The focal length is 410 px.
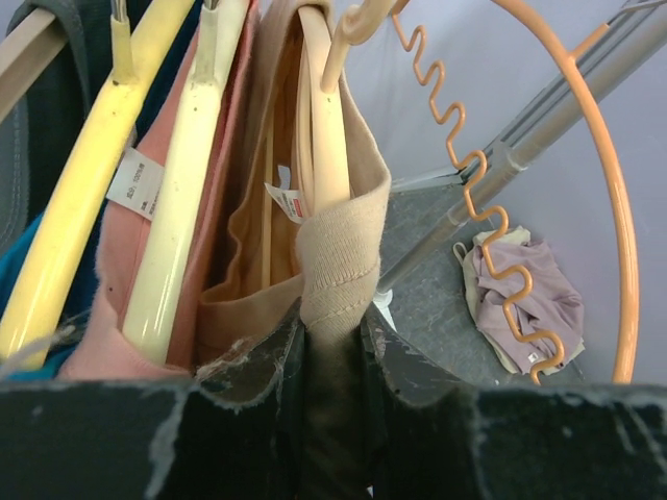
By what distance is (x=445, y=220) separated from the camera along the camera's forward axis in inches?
18.23

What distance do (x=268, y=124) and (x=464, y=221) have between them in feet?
1.063

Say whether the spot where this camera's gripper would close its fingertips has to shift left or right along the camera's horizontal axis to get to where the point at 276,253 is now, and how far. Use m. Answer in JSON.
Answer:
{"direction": "left", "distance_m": 0.025}

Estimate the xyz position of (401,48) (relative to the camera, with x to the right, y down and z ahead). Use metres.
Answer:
(0.073, -0.237, 0.477)

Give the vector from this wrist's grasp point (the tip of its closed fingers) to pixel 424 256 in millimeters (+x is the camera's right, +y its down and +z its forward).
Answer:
(110, -10, 371)

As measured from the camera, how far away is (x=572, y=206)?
0.760m

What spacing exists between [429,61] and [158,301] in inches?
19.99

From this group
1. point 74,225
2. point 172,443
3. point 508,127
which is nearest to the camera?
point 172,443

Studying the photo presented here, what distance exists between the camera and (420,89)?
0.562 metres

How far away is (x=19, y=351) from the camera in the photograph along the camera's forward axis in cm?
9.6

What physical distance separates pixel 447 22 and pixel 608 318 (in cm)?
60.6

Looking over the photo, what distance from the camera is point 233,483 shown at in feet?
0.144

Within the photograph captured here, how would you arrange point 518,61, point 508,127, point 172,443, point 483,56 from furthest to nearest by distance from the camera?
point 508,127 → point 518,61 → point 483,56 → point 172,443

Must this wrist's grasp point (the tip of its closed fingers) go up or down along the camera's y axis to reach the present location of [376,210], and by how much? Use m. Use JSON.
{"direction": "up", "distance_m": 0.031}

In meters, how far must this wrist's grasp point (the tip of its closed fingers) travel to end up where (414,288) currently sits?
0.577

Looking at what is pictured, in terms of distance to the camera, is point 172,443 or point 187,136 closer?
point 172,443

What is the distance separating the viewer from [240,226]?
17.6 centimetres

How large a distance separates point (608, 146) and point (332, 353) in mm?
197

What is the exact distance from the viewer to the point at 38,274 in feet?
0.329

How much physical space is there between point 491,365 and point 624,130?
0.444m

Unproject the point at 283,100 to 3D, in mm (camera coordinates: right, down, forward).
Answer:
(-24, -63, 172)

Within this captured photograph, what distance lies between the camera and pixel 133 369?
10.8 cm

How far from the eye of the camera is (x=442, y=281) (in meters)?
0.738

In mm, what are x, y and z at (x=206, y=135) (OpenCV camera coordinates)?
(-42, -35, 127)

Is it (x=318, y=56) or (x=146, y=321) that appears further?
(x=318, y=56)

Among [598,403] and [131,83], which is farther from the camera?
[131,83]

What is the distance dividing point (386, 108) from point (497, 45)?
0.583 ft
